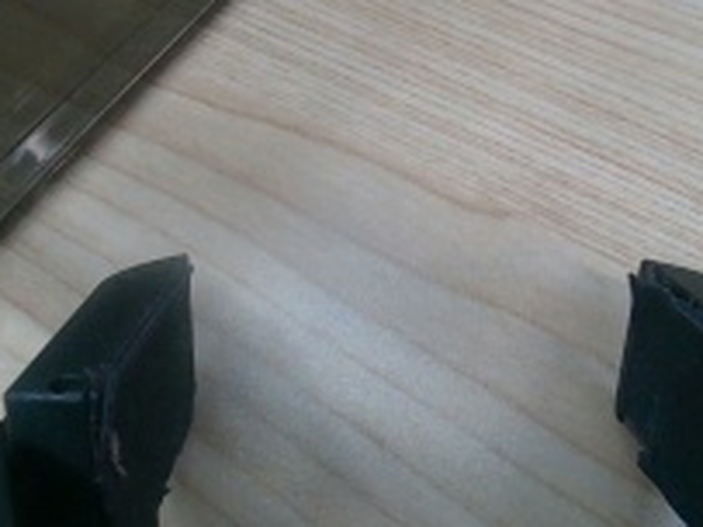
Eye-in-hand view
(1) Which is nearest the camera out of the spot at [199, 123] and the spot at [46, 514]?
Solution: spot at [46, 514]
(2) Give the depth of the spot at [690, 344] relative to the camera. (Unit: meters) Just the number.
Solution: 0.078
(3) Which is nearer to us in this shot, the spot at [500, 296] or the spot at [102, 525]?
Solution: spot at [102, 525]
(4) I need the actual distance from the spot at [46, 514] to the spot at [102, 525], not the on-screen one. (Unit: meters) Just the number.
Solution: 0.005
